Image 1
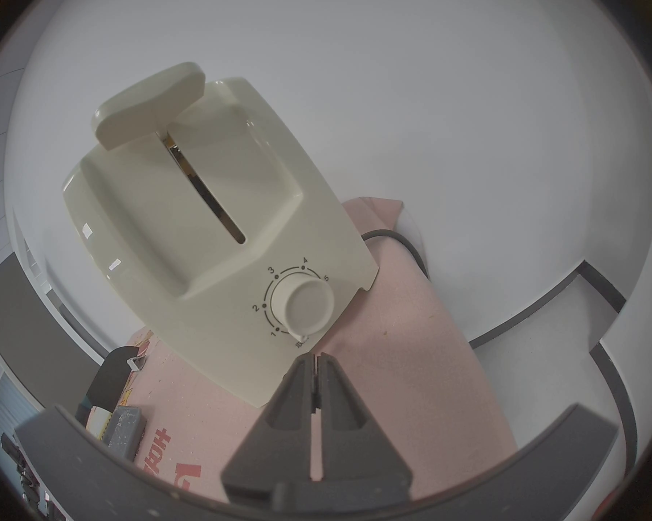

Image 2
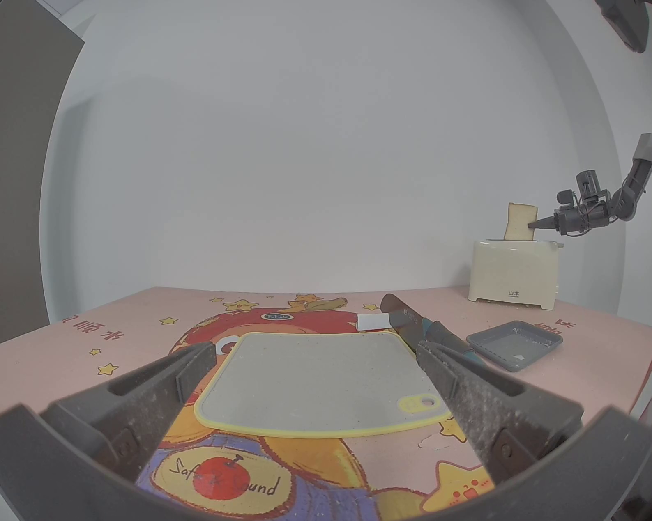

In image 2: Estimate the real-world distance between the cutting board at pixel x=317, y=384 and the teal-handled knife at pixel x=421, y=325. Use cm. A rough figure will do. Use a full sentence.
A string stretched from the cutting board at pixel x=317, y=384 to the teal-handled knife at pixel x=421, y=325 would measure 15 cm.
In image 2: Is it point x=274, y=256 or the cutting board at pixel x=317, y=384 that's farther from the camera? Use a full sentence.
Between point x=274, y=256 and the cutting board at pixel x=317, y=384, the more distant from the lens is point x=274, y=256.
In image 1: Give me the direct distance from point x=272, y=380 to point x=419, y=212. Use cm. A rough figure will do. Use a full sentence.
Between point x=272, y=380 and point x=419, y=212, the distance is 36 cm.
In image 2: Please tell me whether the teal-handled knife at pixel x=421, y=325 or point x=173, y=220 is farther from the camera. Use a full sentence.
Between the teal-handled knife at pixel x=421, y=325 and point x=173, y=220, the one lying at greater depth is point x=173, y=220.
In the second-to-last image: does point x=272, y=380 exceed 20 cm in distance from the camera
no
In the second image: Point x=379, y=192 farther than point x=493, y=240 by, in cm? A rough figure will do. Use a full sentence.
Point x=379, y=192 is more remote from the camera than point x=493, y=240 by 14 cm.
